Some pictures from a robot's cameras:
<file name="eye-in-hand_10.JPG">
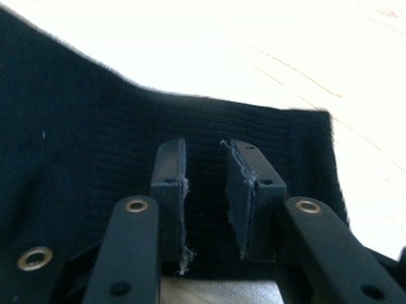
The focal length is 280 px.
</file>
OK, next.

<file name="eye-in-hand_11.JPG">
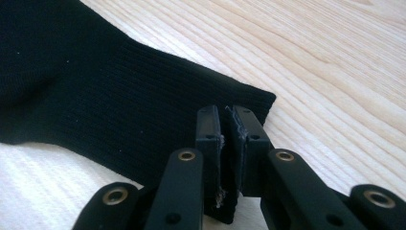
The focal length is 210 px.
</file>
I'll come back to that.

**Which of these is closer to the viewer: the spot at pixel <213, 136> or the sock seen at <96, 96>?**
The spot at pixel <213, 136>

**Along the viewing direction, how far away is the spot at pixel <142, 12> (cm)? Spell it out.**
Fifteen centimetres

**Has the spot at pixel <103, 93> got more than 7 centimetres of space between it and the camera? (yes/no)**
Yes

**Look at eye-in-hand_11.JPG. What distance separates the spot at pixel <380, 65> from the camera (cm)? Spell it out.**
Fifteen centimetres

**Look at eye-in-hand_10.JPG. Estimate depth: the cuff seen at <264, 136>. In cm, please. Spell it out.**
Twelve centimetres

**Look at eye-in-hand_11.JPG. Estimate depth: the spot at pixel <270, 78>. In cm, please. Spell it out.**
Fourteen centimetres

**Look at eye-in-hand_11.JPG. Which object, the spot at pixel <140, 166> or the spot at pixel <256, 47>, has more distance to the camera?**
The spot at pixel <256, 47>

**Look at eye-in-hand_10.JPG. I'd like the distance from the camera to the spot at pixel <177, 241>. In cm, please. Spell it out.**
Seven centimetres

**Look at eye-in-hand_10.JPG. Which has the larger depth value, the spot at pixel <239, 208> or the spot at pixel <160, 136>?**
The spot at pixel <160, 136>

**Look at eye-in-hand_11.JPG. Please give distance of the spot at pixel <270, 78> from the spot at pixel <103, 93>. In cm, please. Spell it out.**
Ten centimetres

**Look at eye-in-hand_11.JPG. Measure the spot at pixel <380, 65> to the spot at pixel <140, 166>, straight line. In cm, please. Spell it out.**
Eighteen centimetres

